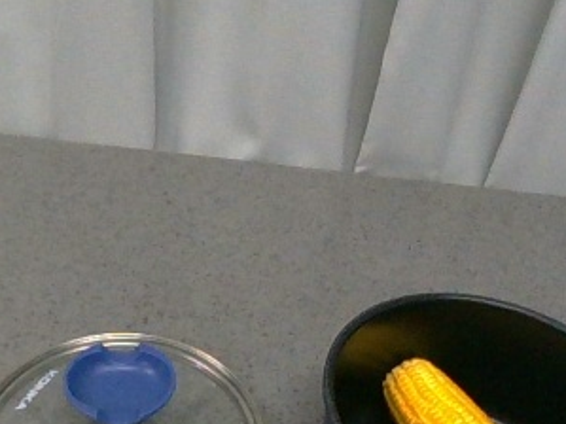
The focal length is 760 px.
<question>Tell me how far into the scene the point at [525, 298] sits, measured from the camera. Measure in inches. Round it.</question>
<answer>Approximately 24 inches.</answer>
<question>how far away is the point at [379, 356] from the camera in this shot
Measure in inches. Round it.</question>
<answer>Depth: 17 inches.</answer>
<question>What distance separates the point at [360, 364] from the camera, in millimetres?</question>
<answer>The point at [360, 364] sits about 435 millimetres away.</answer>
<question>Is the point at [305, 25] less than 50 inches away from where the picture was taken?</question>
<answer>Yes</answer>
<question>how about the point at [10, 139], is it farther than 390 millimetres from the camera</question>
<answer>Yes</answer>
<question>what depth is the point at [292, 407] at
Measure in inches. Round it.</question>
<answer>It's 19 inches away.</answer>
